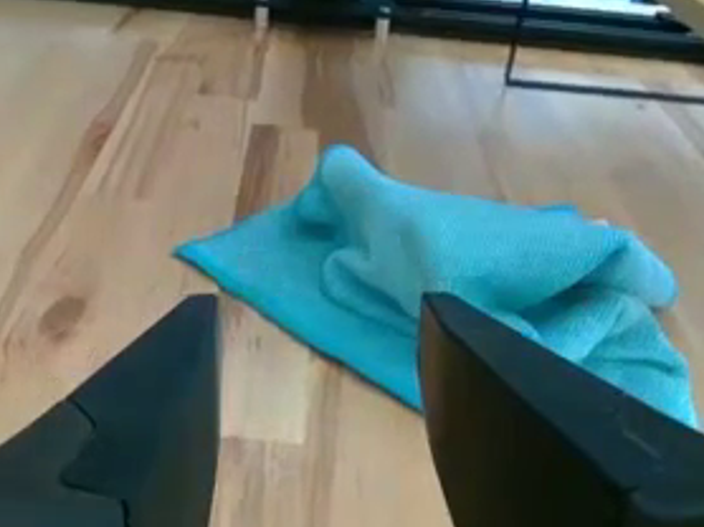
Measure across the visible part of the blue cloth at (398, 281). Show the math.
Real span ~ 22.5 cm
Opposite edges: (222, 233), (686, 361)
Span in the image = sqrt((686 - 222)**2 + (361 - 233)**2) = 481 px
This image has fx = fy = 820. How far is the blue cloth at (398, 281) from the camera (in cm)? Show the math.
Depth = focal length * real span / span in the image = 820 * 22.5 / 481 = 38.4 cm
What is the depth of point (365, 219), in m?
0.367
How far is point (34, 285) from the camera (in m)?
0.384
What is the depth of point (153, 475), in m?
0.063
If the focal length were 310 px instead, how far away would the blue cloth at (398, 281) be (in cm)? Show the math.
Depth = focal length * real span / span in the image = 310 * 22.5 / 481 = 14.5 cm
